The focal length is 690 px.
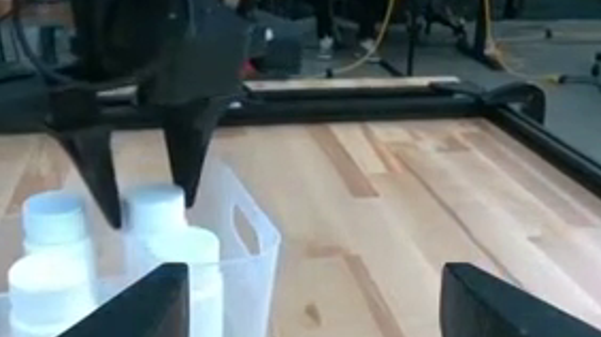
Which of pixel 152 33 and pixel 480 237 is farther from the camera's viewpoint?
pixel 480 237

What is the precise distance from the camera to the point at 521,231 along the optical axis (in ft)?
1.78

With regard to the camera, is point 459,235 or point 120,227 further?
point 459,235

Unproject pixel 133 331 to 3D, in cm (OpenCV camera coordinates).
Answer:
(-1.9, 1.9, 7.8)

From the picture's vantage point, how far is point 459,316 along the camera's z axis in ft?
0.33

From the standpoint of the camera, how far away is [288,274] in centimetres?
47.0

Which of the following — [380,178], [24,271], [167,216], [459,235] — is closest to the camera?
[24,271]

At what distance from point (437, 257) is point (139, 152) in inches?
12.72

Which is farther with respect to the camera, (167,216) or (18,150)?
(18,150)

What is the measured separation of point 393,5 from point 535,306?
4626 millimetres

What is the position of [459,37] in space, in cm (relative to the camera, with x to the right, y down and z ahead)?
(111.2, -92.3, 498.5)

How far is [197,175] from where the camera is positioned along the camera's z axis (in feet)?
1.33

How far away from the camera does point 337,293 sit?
1.474ft

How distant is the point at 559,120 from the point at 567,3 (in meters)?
1.88

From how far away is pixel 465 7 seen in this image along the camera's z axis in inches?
195.40

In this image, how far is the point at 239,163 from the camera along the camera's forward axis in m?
0.66

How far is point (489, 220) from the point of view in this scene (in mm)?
563

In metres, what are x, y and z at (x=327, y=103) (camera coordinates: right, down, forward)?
(0.029, -0.075, 0.811)

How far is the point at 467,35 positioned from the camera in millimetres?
5033

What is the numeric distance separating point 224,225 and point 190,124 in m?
0.07

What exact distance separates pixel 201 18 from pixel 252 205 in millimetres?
115

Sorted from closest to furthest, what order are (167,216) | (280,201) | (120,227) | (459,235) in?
(167,216)
(120,227)
(459,235)
(280,201)

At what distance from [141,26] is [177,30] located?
0.061 ft
